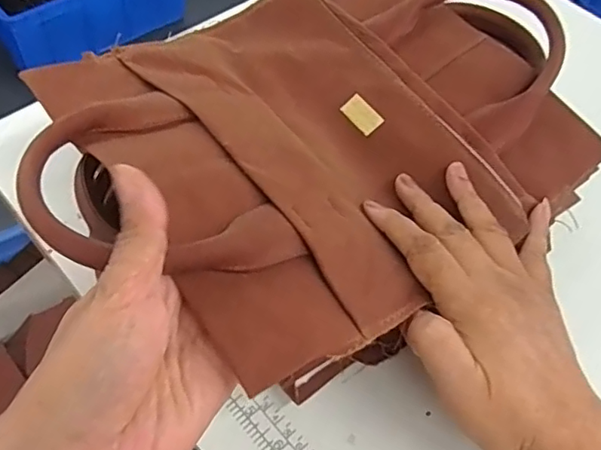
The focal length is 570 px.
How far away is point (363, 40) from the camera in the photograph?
40.4 centimetres

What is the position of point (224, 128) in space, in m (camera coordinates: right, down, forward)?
(-0.043, -0.055, 0.323)

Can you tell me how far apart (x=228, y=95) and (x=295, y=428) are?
203 mm

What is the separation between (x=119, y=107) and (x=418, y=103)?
0.19 metres

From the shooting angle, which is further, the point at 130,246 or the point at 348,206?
the point at 348,206

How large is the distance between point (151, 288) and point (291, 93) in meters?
0.21

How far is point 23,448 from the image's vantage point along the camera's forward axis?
0.19 meters

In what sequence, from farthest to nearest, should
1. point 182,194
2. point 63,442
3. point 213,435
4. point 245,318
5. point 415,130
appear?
point 415,130 > point 213,435 > point 182,194 > point 245,318 > point 63,442

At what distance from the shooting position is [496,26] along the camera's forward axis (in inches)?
16.90

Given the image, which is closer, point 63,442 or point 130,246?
point 63,442

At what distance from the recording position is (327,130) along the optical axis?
37.7cm

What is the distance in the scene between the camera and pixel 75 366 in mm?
198

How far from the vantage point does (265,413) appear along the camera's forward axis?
0.32 m

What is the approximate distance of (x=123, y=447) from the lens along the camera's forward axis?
0.21 metres

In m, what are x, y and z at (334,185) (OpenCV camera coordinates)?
(0.019, -0.023, 0.333)

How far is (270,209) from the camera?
0.29 meters

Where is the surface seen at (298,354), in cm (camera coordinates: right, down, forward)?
(-0.1, 5.7, 24.7)

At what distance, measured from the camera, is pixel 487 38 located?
411mm

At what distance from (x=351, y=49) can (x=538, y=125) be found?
0.441 feet

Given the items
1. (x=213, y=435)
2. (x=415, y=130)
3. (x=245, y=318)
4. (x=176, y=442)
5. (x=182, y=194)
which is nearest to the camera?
(x=176, y=442)

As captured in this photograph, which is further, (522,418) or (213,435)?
(213,435)

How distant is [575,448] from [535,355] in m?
0.04

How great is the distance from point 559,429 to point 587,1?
39.08 inches
